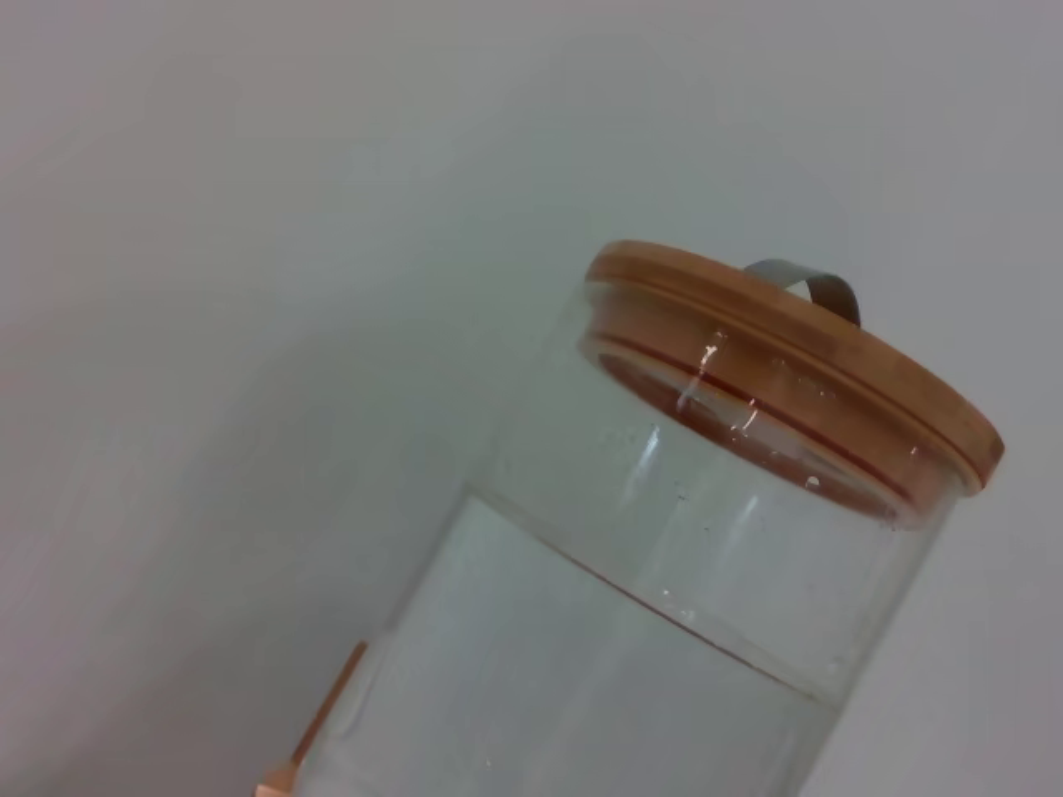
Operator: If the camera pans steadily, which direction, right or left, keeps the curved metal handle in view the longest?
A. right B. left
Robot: A. right
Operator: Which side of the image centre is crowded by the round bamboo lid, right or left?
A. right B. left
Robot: A. right
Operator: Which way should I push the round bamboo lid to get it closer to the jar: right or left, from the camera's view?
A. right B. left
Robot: B. left
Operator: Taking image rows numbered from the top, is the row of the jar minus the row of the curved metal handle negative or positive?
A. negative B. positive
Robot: B. positive
